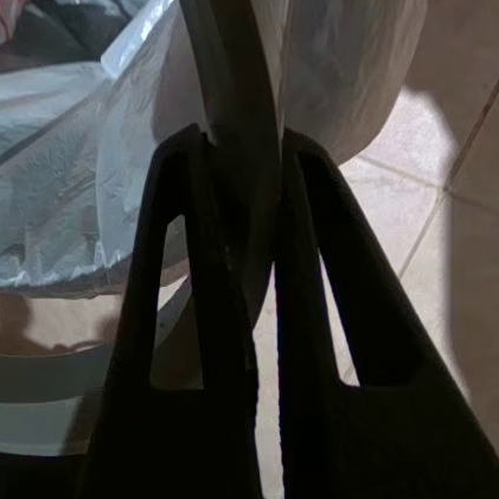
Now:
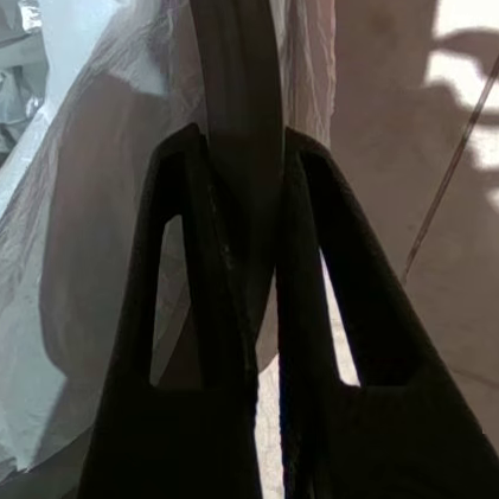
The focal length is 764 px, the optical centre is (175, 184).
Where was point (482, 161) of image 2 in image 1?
out of view
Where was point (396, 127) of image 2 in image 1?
out of view
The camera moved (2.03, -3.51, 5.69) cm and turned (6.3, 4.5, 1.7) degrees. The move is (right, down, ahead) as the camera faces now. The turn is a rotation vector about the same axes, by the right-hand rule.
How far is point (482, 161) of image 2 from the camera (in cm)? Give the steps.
Same point in image 1: out of view, so can't triangulate
Estimated depth ≈ 37.7 cm
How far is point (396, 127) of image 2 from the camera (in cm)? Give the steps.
Same point in image 1: out of view, so can't triangulate
Estimated depth ≈ 38.3 cm
